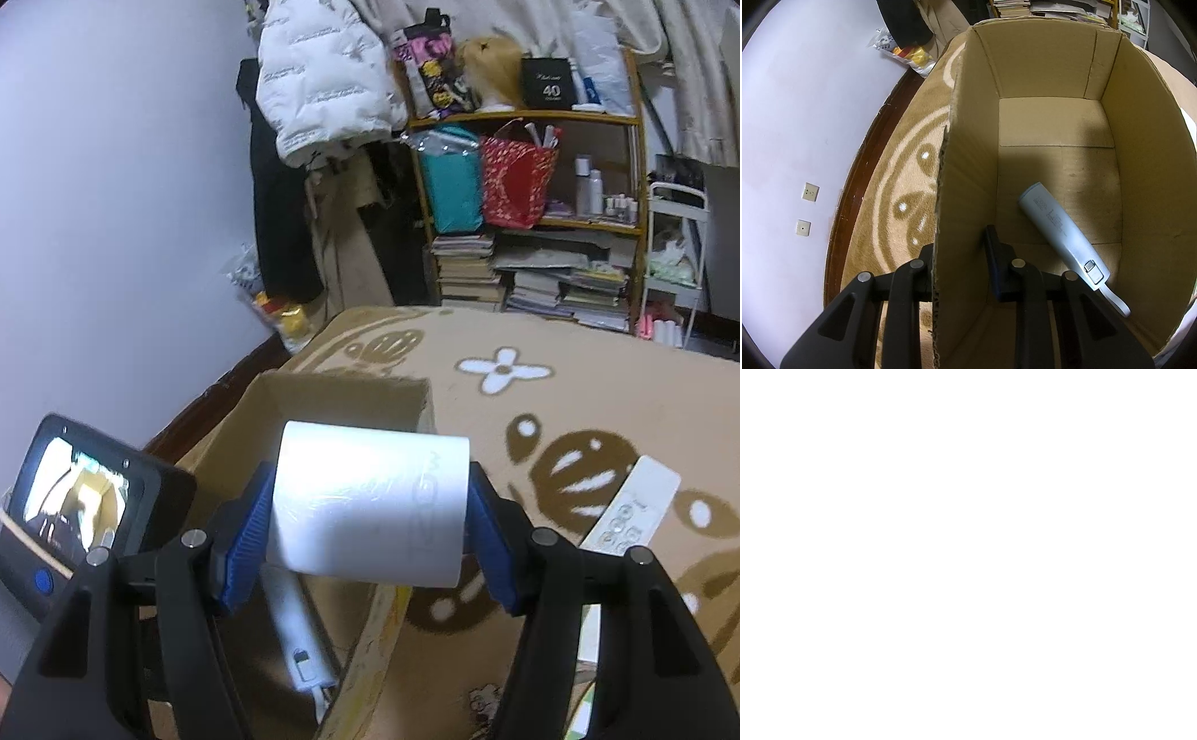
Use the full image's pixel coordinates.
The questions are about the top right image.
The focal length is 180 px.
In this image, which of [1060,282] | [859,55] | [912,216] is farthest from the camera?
[859,55]

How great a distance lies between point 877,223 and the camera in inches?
9.17

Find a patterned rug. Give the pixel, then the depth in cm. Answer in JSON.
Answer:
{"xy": [901, 181], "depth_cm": 23.5}

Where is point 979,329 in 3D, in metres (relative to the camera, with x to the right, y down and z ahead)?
(0.009, 0.114, 0.103)

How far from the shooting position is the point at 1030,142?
0.171 metres

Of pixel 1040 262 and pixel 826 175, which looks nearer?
pixel 1040 262

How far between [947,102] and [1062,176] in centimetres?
19.7

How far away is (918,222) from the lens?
209mm

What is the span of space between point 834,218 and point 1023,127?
1078mm

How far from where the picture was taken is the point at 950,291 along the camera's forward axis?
7.3 cm

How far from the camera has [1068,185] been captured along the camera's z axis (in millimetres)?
147

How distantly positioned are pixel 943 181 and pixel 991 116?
0.107 m

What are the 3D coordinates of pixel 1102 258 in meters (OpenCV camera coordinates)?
(0.126, 0.068, 0.117)

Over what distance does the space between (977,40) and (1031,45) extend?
1.93 inches

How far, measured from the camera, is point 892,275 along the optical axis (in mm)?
72

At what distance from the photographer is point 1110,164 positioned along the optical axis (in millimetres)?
135

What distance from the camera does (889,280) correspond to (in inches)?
2.68

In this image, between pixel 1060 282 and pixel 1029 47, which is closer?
pixel 1060 282
